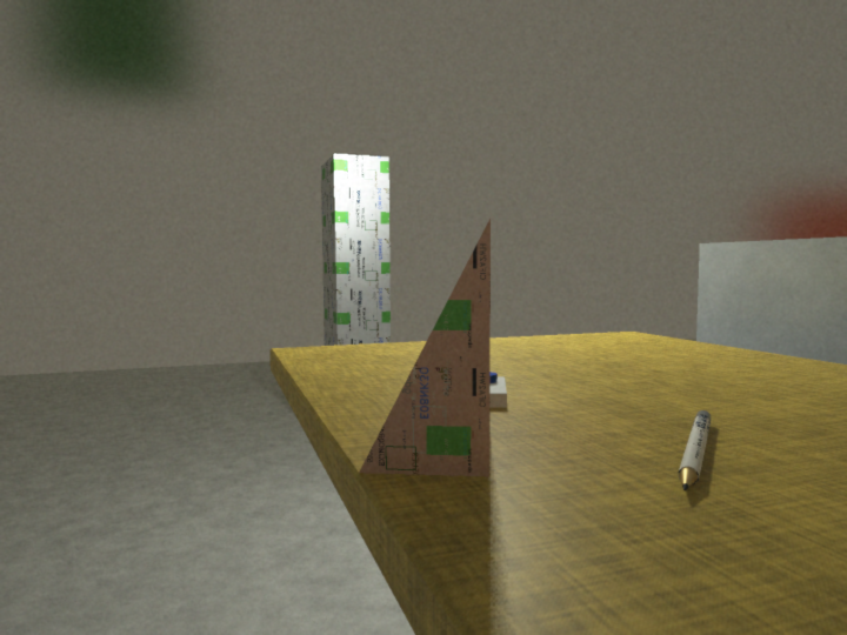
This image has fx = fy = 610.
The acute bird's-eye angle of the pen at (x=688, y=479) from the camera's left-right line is 62 degrees.
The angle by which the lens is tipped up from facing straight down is 85 degrees.
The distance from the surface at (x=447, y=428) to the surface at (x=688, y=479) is 11.5 cm.
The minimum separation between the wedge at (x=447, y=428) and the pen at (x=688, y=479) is 9.0 cm.
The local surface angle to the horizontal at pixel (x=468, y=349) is 90 degrees.
